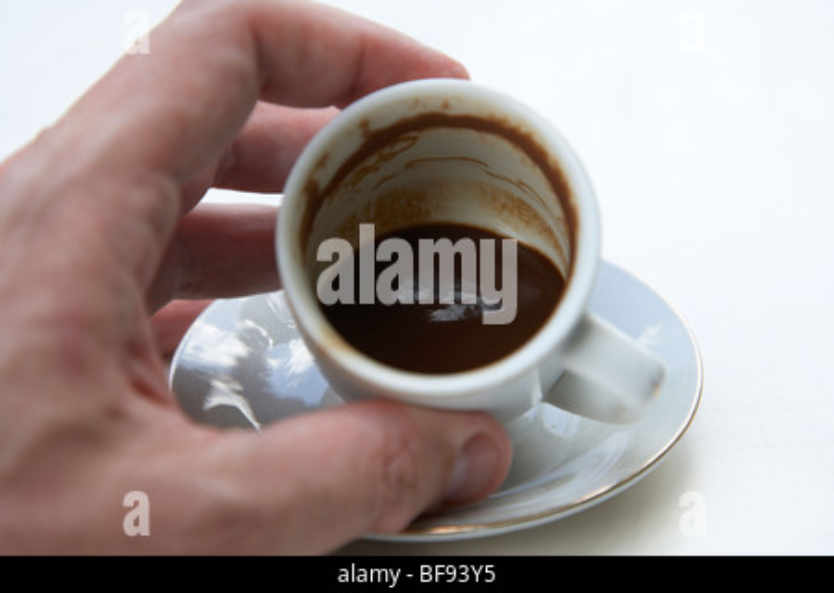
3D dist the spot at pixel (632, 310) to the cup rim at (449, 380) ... 80 millimeters.
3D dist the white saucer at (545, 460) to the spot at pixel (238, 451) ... 81 millimeters.
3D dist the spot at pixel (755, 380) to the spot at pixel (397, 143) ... 105 millimeters.
